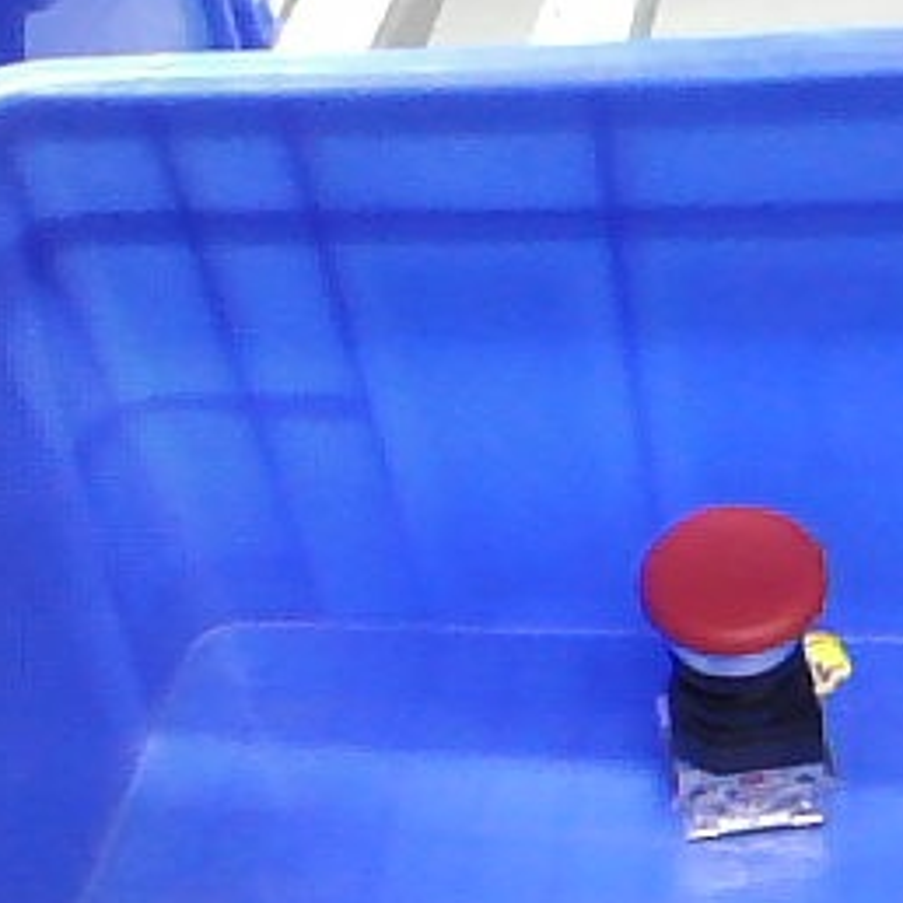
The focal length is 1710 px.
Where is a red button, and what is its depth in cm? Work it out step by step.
Pixel: (736, 572)
Edges: (642, 582), (824, 582)
Apparent span = 824 − 642 = 182 px
Physical span ≈ 3.6 cm
Depth = focal length × physical span ÷ apparent span = 1710 × 3.6 ÷ 182 = 33.8 cm
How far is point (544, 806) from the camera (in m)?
0.399
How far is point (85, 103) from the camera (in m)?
0.344
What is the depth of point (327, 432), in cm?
39.7
